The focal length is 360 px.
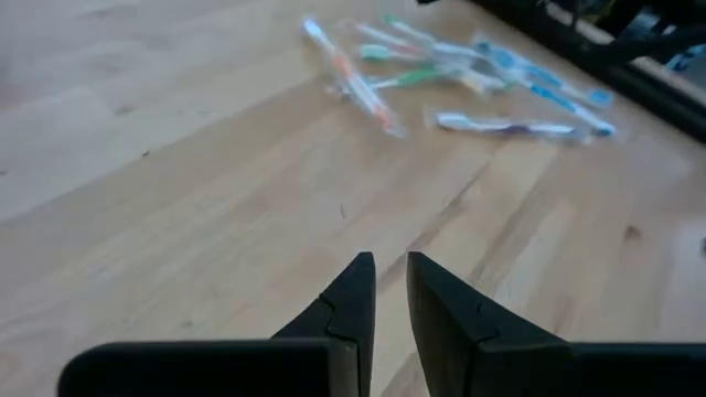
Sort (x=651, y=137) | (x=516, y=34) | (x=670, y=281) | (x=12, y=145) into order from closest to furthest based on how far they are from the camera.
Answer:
(x=12, y=145) < (x=670, y=281) < (x=651, y=137) < (x=516, y=34)

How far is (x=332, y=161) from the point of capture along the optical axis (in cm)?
30.4

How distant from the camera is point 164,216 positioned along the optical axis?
0.242 metres

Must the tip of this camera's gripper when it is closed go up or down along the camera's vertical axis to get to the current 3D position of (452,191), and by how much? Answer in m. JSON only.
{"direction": "up", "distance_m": 0.029}

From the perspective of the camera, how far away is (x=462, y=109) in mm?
390

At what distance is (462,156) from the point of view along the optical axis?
0.347m

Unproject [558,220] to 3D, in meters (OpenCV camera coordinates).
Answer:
(0.188, 0.017, 0.329)

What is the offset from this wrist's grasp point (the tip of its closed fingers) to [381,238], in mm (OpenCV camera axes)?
(9, 9, 163)

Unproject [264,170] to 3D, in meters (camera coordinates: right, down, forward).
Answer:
(-0.072, -0.025, 0.282)

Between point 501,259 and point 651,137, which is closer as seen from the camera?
point 501,259

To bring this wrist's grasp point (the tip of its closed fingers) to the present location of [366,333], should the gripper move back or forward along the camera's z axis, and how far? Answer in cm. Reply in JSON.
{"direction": "back", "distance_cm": 4.1}

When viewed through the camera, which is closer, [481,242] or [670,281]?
[481,242]

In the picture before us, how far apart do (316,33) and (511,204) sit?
280mm

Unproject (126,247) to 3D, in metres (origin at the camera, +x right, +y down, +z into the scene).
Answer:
(-0.145, 0.029, 0.224)

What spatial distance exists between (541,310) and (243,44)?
36.7 centimetres

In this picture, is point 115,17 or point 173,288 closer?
point 173,288

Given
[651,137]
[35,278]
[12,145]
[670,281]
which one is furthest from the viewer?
[651,137]

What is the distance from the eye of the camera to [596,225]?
338mm

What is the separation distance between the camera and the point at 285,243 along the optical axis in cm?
25.1

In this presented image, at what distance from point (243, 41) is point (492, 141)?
27.9cm

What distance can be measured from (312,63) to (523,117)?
0.246 m

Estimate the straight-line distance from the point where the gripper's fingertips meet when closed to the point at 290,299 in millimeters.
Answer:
139

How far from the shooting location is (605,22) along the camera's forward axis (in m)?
1.220

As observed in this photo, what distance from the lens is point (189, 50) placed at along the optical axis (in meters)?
0.341

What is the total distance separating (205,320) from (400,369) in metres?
0.123

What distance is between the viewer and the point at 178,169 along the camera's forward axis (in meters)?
0.264

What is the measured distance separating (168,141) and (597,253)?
1.236ft
